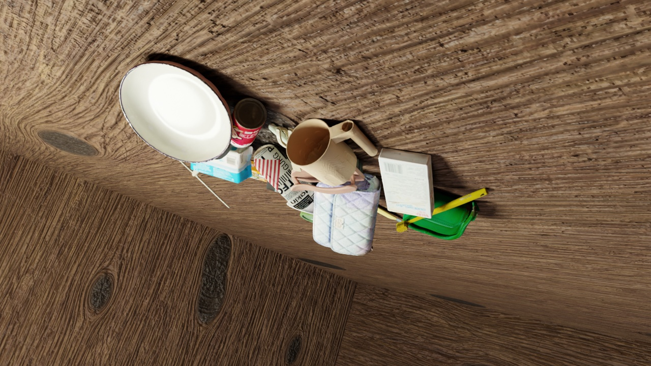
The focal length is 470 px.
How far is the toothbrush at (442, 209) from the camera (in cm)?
87.6
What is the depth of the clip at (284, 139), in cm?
85.4
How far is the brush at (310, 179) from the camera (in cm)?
89.1
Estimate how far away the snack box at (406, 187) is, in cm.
82.8
